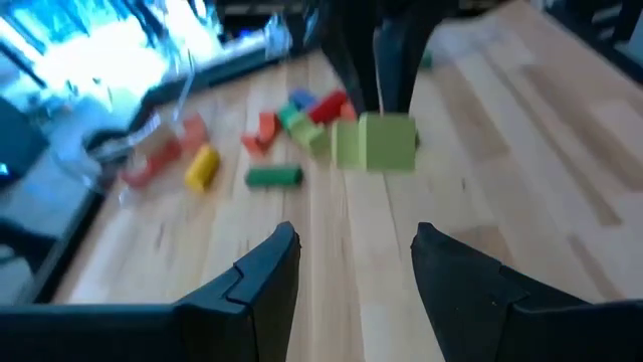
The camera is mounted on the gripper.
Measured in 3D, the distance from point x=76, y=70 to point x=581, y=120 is 458 cm.
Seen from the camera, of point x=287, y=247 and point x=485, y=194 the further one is point x=485, y=194.
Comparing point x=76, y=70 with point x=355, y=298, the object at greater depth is point x=76, y=70.
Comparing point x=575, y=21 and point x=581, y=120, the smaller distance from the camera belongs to point x=581, y=120.
